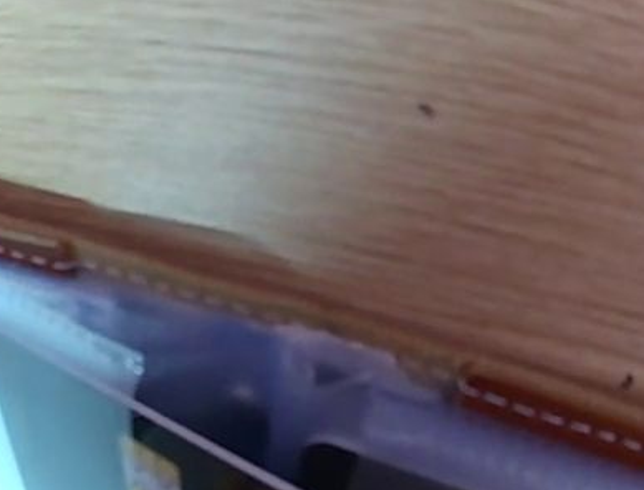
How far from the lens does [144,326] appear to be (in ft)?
0.240

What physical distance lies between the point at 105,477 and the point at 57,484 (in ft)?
0.040

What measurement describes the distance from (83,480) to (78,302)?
0.026 m

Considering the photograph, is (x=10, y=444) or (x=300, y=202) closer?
(x=300, y=202)

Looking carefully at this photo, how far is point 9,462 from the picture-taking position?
0.092 m

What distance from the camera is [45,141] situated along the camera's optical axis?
0.070 meters

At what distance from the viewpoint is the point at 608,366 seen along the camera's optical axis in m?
0.062

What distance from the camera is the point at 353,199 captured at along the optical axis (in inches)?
2.45

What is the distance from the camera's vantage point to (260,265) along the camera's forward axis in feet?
0.228

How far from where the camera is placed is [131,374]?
7.5 centimetres

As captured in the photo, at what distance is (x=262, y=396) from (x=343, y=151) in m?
0.029

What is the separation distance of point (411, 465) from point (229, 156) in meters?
0.036

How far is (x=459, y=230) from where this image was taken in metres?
0.060

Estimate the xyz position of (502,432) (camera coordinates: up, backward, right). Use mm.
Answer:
(-18, -67, 19)

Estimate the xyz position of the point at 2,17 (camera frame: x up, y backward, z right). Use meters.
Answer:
(0.024, -0.063, -0.032)

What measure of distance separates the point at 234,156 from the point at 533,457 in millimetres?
42

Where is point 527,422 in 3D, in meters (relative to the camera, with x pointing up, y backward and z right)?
(-0.017, -0.067, 0.021)

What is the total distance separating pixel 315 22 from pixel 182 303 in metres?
0.033

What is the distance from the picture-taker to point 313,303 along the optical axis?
0.070 m

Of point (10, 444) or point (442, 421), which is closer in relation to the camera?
point (442, 421)

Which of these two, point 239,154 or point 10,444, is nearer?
point 239,154
